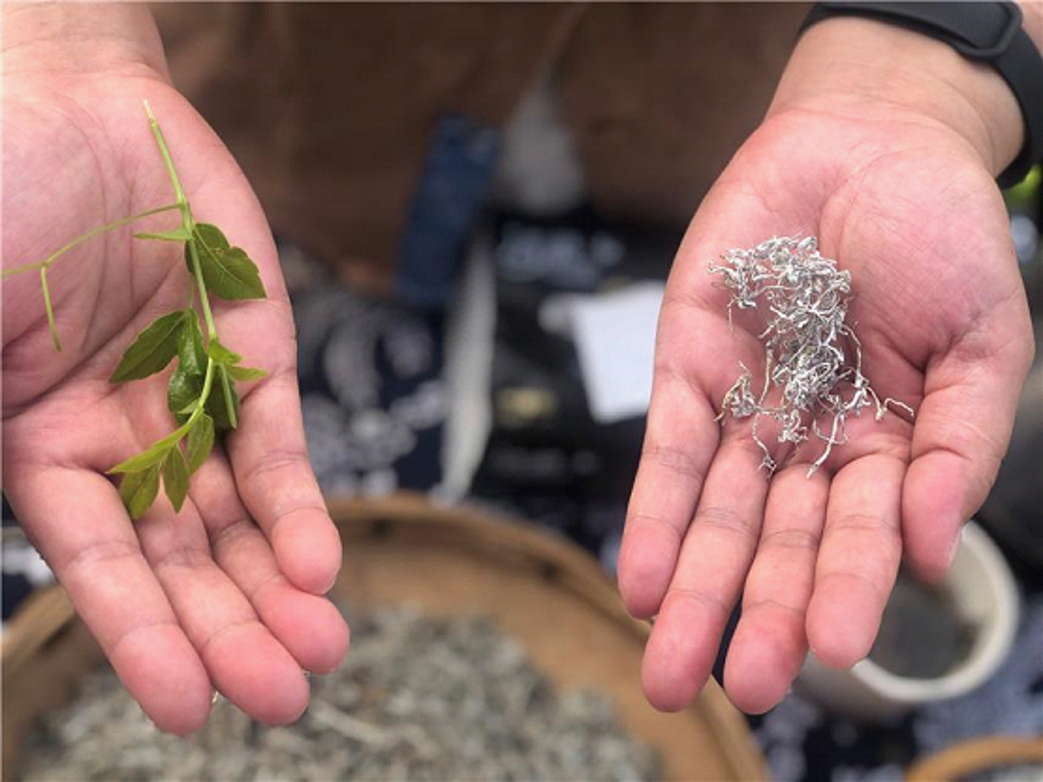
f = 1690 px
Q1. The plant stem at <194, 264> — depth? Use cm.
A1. The camera is 46.7 cm from the plant stem at <194, 264>.

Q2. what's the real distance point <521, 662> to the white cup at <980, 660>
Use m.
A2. It's about 0.164 m.

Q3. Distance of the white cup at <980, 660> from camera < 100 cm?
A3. yes

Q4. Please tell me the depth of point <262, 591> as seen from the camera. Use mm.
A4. Around 429 mm.

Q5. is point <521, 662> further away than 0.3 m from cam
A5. yes

